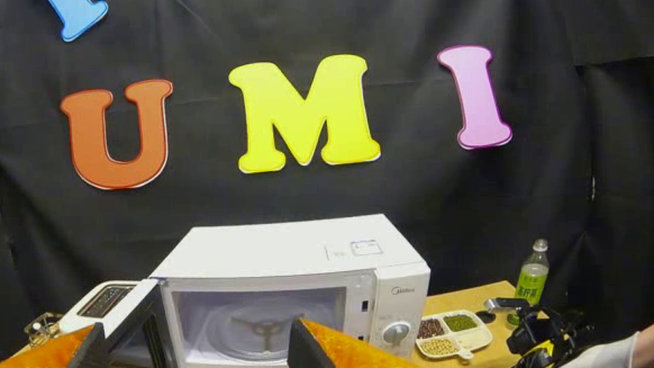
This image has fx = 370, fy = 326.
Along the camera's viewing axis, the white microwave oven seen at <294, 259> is 52.1 centimetres out.
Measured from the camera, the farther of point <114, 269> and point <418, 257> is point <114, 269>.
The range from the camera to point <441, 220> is 90.8 centimetres.
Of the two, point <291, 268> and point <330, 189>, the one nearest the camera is point <291, 268>.
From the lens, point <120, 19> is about 72.3 centimetres away.
